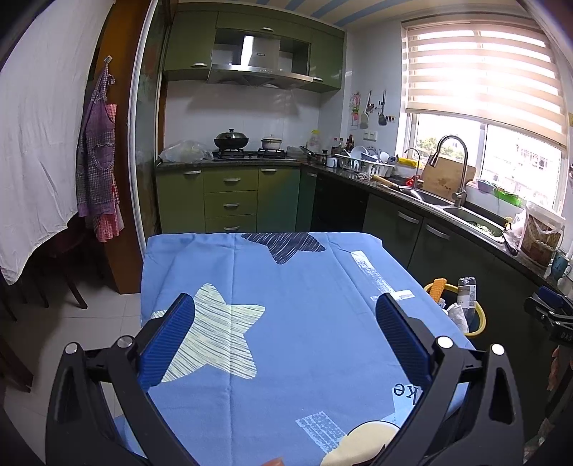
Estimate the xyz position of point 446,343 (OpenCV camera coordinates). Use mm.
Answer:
(63, 42, 60)

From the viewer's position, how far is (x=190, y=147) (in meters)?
1.523

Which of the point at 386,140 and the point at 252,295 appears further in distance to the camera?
the point at 386,140

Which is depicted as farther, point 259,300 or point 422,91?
point 422,91

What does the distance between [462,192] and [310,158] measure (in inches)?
58.00

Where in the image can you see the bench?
(304, 323)

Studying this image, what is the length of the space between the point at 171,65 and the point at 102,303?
1904 mm

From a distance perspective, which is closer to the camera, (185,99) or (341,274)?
(341,274)

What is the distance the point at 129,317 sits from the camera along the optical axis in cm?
105.8

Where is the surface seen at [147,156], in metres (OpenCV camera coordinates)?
(-0.981, -0.562, 1.282)

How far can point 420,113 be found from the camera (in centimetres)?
130.3

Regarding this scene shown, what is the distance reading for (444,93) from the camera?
103.6cm

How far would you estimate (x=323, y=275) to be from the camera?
0.481 metres

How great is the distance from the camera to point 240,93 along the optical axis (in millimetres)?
1872

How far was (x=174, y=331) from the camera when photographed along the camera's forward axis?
0.087 meters

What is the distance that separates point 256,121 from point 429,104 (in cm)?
166.1

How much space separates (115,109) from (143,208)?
653mm

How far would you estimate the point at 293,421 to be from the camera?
19.4cm
